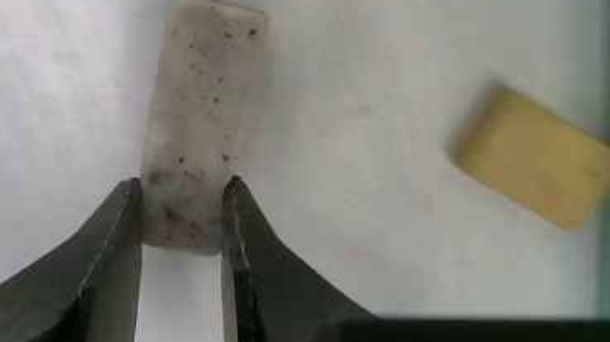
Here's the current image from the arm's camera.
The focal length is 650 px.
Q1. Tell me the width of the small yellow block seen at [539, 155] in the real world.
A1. roughly 2.2 cm

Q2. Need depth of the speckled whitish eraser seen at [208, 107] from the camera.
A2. roughly 13.8 cm

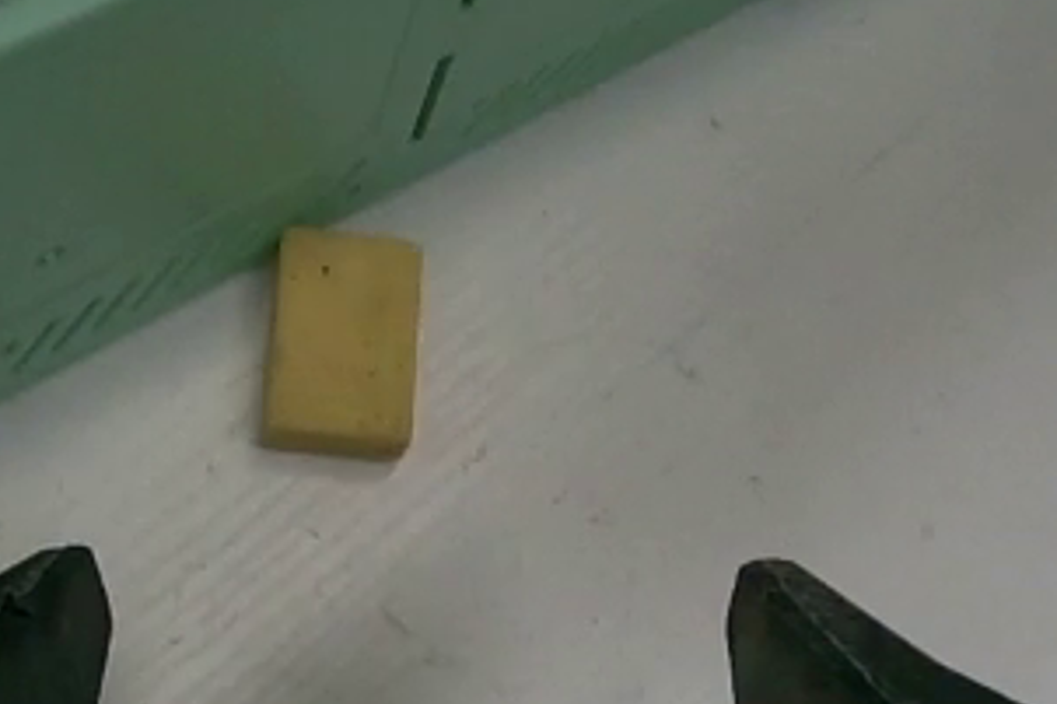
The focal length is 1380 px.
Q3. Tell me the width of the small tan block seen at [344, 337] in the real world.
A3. roughly 2.3 cm

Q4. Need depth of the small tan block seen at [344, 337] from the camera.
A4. roughly 20.4 cm

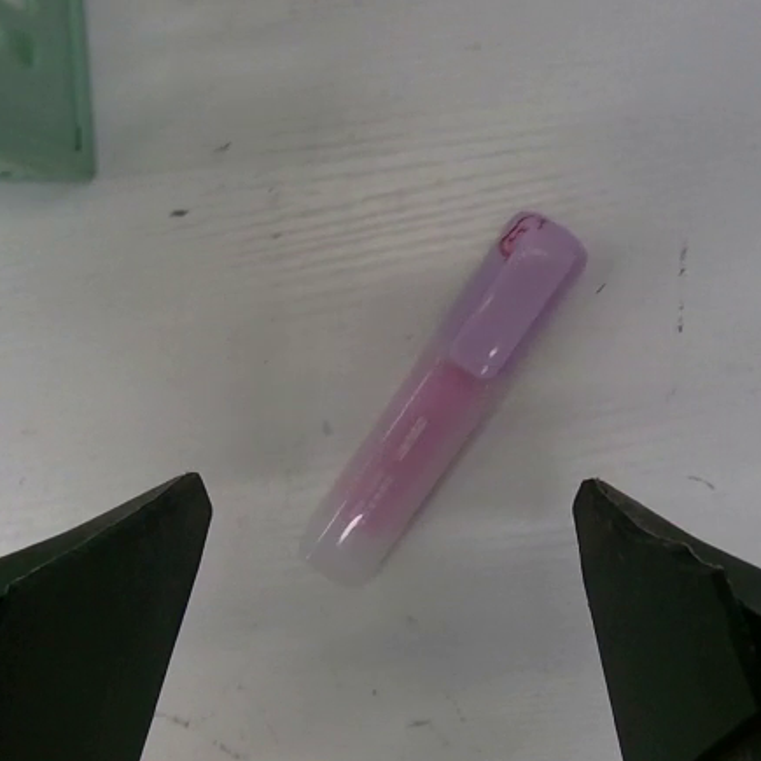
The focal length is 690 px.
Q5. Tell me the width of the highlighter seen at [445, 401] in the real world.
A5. roughly 2.6 cm

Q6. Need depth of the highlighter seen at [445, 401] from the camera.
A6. roughly 19.2 cm

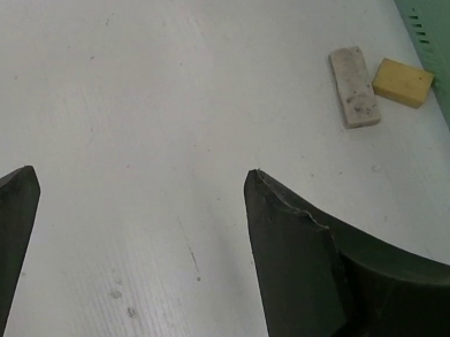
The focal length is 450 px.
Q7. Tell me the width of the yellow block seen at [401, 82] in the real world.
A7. roughly 3.3 cm

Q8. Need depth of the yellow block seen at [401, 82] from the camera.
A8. roughly 28.7 cm

